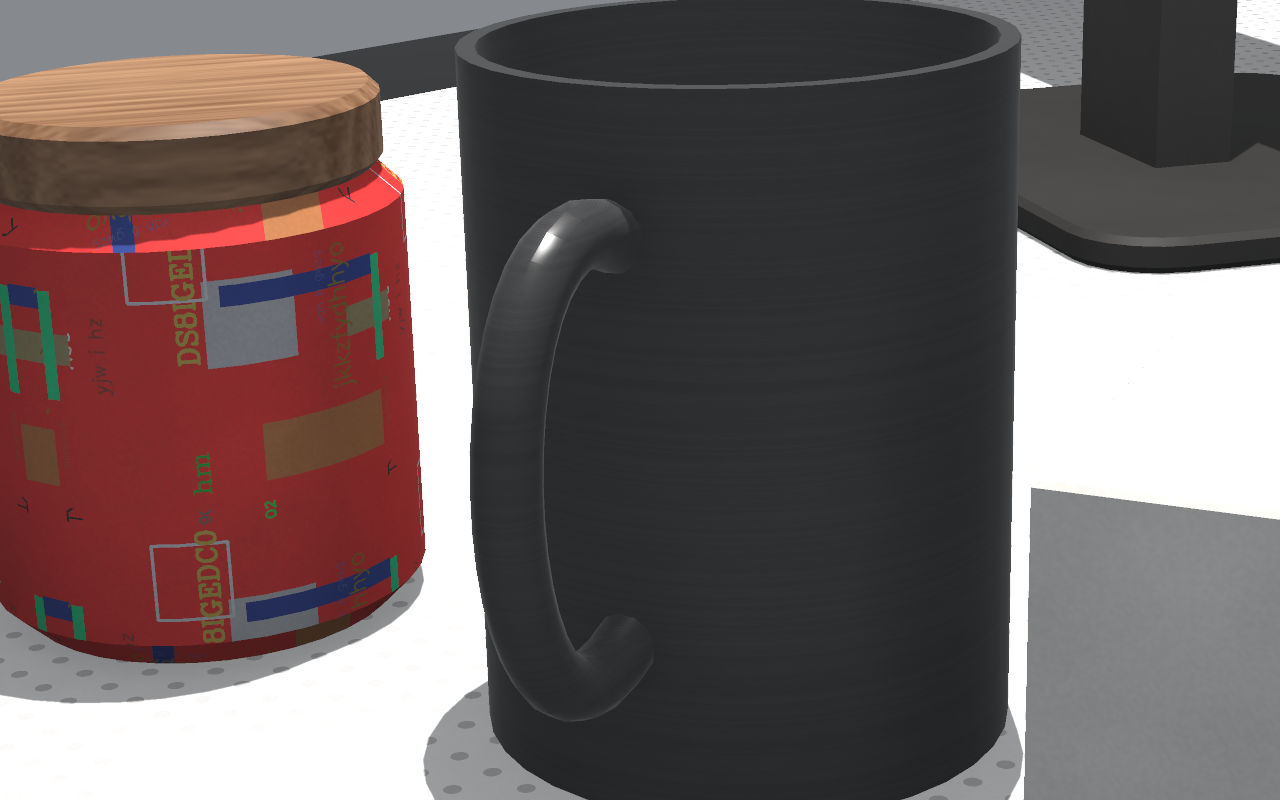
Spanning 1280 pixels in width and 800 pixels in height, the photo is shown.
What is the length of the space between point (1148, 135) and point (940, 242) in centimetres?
41.1

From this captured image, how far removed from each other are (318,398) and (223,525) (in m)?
0.03

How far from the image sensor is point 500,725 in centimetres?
38.9

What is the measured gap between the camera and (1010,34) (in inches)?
14.34

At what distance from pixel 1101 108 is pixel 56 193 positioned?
0.45 meters

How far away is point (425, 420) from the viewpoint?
1.812ft

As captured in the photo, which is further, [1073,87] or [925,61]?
[1073,87]

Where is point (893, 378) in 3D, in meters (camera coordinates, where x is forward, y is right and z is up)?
(0.347, 0.037, 0.003)

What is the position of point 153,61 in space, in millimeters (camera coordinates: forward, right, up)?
(455, -92, 64)

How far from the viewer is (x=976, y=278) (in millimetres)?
354

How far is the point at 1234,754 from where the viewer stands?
285 mm

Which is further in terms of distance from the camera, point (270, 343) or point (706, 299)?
point (270, 343)

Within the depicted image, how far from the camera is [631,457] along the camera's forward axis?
349 millimetres

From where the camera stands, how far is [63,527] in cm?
41.5

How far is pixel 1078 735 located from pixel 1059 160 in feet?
1.56

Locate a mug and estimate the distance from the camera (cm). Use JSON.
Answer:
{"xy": [743, 391], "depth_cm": 34.2}

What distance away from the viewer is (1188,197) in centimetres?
69.7
